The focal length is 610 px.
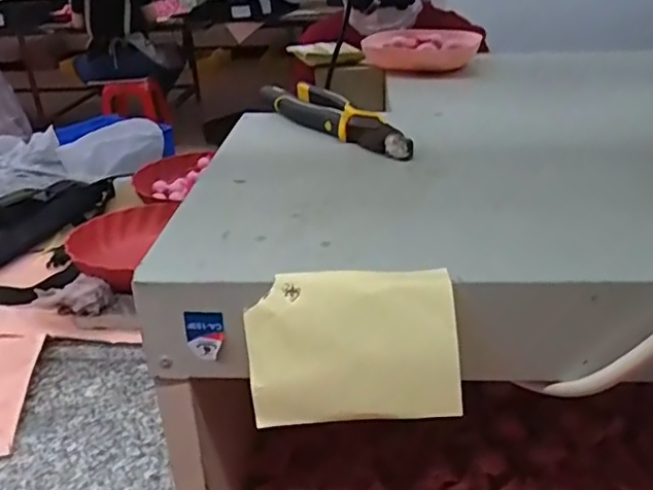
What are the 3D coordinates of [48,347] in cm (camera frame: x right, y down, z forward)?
(-32.9, 12.1, 71.8)

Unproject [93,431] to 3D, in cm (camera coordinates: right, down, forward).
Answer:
(-22.7, 18.2, 58.9)

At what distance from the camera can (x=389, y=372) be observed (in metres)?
0.28

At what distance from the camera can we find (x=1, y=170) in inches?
77.72

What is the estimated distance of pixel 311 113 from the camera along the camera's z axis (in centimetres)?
50.3

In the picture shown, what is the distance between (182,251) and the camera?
1.035 feet

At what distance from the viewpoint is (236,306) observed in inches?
11.81

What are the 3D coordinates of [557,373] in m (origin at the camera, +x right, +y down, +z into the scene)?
(0.117, 0.065, 0.307)

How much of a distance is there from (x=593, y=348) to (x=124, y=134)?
2161 mm

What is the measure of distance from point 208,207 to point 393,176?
0.14m

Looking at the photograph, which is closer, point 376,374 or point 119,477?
point 376,374

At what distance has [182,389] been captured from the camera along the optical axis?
12.96 inches

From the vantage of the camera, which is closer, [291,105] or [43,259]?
[291,105]

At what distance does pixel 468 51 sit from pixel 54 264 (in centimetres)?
64.9

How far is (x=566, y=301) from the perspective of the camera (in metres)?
0.28

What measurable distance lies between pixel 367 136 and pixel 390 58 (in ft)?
1.09

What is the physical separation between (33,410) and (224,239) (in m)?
0.41

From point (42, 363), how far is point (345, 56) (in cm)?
52.4

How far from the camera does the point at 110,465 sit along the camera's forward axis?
1.808 feet

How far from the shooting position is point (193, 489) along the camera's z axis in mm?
362

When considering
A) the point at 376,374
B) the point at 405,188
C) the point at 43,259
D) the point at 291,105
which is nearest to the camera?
the point at 376,374

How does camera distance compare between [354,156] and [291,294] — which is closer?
[291,294]

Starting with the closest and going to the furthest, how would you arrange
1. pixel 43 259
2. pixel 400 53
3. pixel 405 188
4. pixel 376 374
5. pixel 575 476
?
pixel 376 374 < pixel 405 188 < pixel 575 476 < pixel 400 53 < pixel 43 259
